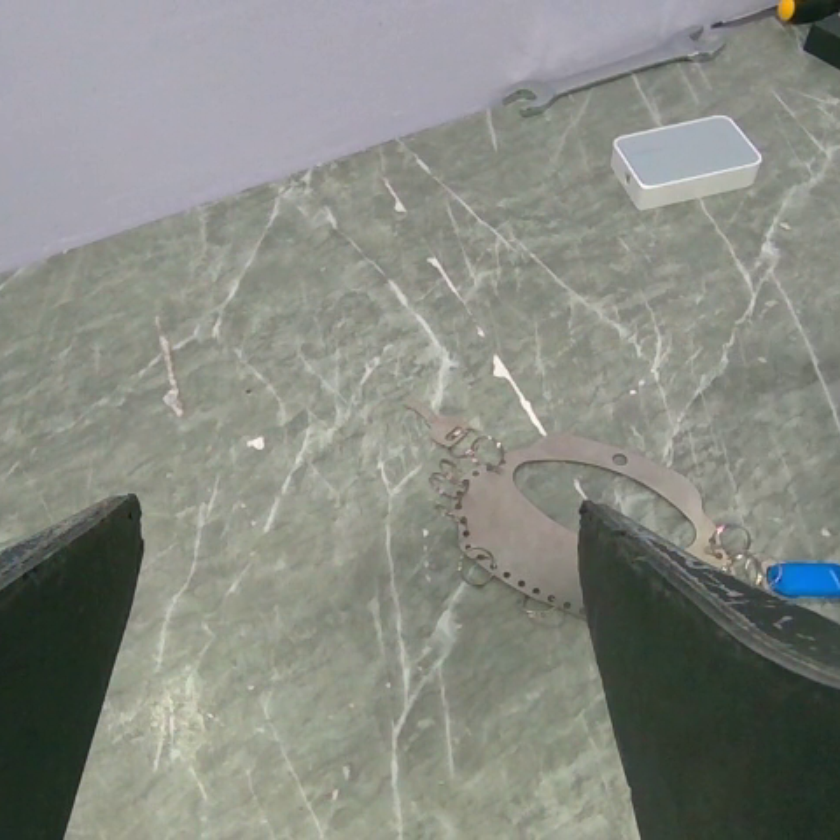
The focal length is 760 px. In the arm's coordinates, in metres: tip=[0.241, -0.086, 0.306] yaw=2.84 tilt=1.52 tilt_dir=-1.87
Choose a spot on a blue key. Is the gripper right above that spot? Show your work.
Blue key: pixel (825, 581)
Spot straight below the gripper: (432, 795)
Offset right in the picture ≈ 0.223 m
Offset up in the picture ≈ 0.104 m
Picture right, in the arm's axes = (cos(yaw), sin(yaw)) = (cos(2.84), sin(2.84)) = (-0.955, 0.297)
Picture up, in the arm's axes = (-sin(yaw), cos(yaw)) = (-0.297, -0.955)
Move = offset right · picture right + offset up · picture up = 0.223 · (-0.955, 0.297) + 0.104 · (-0.297, -0.955) = (-0.244, -0.033) m
New position = tip + move = (0.241, -0.086) + (-0.244, -0.033) = (-0.003, -0.119) m
Distance to move = √((-0.244)² + (-0.033)²) = 0.246 m
Lined up (within 0.02 m)? 0.246 ≥ 0.02, so no
